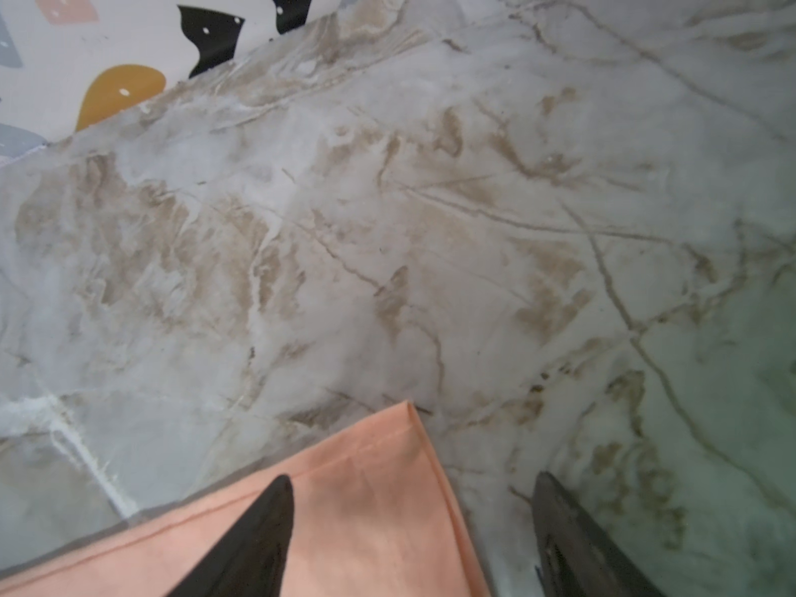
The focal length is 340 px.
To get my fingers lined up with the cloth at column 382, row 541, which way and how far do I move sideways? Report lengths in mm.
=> 8 millimetres to the left
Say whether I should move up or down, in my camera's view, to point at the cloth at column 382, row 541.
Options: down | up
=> down
